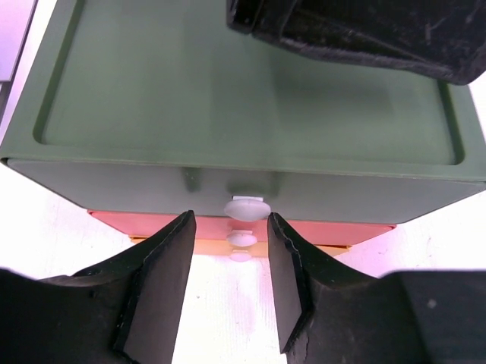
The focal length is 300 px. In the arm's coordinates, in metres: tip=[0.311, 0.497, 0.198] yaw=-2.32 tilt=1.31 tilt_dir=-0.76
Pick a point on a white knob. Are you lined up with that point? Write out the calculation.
White knob: pixel (247, 208)
Going straight down, the gripper lands at: (230, 219)
Offset right in the picture ≈ 0.007 m
Offset up in the picture ≈ 0.000 m
Picture right, in the arm's axes = (cos(yaw), sin(yaw)) = (cos(-2.32), sin(-2.32)) = (-0.681, -0.732)
Picture up, in the arm's axes = (-sin(yaw), cos(yaw)) = (0.732, -0.681)
Move = offset right × picture right + offset up × picture up = 0.007 × (-0.681, -0.732) + 0.000 × (0.732, -0.681) = (-0.005, -0.005) m
Goal = tip + move = (0.311, 0.497) + (-0.005, -0.005) = (0.306, 0.492) m
Distance to move = √((-0.005)² + (-0.005)²) = 0.007 m
Lined up (within 0.02 m)? 0.007 < 0.02, so yes
